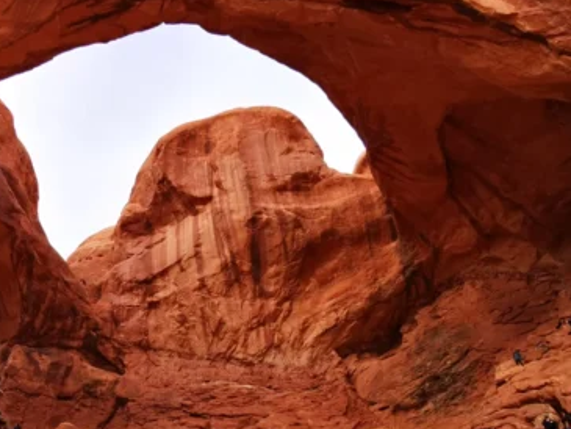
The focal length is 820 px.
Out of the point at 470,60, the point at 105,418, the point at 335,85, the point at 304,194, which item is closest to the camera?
the point at 470,60

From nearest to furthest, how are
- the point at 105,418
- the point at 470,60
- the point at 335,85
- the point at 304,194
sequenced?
the point at 470,60, the point at 335,85, the point at 105,418, the point at 304,194

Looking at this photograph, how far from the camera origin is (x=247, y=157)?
27456 millimetres

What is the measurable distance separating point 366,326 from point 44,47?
12.5 m

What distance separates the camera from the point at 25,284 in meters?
22.8

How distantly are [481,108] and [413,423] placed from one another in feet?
24.8

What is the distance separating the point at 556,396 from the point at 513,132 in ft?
21.0

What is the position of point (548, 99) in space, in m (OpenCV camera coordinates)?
(5.20, -2.30, 17.49)

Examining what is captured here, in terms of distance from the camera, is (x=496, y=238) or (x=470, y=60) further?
(x=496, y=238)

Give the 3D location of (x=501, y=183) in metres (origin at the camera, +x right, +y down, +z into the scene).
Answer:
(4.89, -0.70, 19.86)

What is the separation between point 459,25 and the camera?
1540 cm

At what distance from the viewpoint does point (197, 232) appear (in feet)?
86.4

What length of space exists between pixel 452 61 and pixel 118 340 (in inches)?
541

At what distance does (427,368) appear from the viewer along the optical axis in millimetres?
20977

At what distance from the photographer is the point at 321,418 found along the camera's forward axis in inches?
835

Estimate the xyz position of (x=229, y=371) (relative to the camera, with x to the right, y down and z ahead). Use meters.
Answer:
(-1.65, 4.60, 24.08)

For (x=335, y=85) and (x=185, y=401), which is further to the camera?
(x=185, y=401)

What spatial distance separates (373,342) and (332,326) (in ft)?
4.04

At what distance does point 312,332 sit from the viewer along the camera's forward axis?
24519 mm

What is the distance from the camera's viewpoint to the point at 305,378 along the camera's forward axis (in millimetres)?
23419

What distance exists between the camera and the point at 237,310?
2530cm

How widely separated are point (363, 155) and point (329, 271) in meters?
7.45

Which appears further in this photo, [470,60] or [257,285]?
[257,285]
